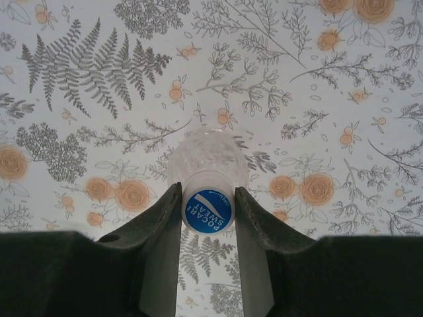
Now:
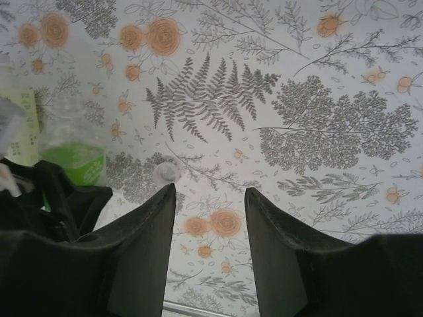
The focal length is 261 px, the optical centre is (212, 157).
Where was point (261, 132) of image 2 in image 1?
[212, 287]
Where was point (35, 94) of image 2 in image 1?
out of view
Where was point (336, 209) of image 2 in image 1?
out of view
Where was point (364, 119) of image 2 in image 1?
hidden
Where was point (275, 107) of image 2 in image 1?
[227, 270]
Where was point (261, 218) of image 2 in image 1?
on the gripper
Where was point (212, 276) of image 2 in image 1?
out of view
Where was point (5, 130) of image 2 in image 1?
out of view
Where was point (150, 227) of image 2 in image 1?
on the gripper
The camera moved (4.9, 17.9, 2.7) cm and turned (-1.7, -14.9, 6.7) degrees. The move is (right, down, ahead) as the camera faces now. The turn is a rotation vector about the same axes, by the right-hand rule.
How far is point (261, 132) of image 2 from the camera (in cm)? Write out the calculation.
Same point in image 1: (212, 287)
Lens distortion: small
Corrected for the turn = (212, 287) rotated by (1.7, 14.9, -6.7) degrees = (296, 278)
Disparity in y = 278 − 132 = 146 px
Pixels from centre = 278 − 157 = 121 px
Depth = (focal length × move down − pixels from centre × move ahead) ÷ disparity = (261 × 17.9 − 121 × 2.7) ÷ 146 = (4671.9 − 326.7) ÷ 146 = 4345.2 ÷ 146 = 29.8 cm
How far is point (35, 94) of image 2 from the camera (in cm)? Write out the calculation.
Same point in image 1: out of view, so can't triangulate
Depth ≈ 35.6 cm
